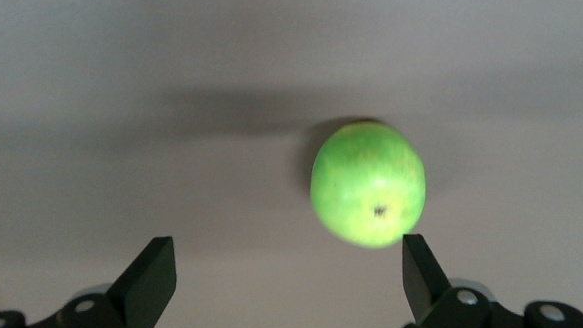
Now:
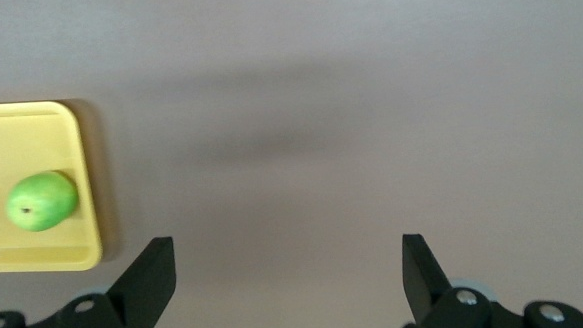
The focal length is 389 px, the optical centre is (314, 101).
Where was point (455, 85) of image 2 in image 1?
[525, 156]
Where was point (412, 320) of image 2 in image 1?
on the gripper
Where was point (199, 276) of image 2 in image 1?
out of view
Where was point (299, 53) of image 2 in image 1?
[259, 96]
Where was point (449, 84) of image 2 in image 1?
[515, 154]
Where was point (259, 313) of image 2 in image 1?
out of view
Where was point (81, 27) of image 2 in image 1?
out of view
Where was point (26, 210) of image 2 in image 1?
out of view
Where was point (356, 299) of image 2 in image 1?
out of view
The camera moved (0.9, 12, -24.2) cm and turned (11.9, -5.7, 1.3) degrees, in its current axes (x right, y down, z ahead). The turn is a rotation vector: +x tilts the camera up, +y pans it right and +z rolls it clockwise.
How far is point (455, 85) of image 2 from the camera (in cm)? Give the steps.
Match in image 1: (525, 156)
Lens distortion: small
Corrected for the turn = (525, 156) rotated by (-11.9, 5.7, -1.3) degrees = (594, 243)
Parallax in y = 243 − 85 = 158 px
Pixels from centre = 243 − 101 = 142 px
Depth = (focal length × move down − pixels from centre × move ahead) / parallax = (389 × 12 − 142 × (-24.2)) / 158 = (4668 − (-3436.4)) / 158 = 8104.4 / 158 = 51.3 cm
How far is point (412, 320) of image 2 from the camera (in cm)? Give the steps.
Match in image 1: it moves with the camera, so can't triangulate
Depth ≈ 58.4 cm
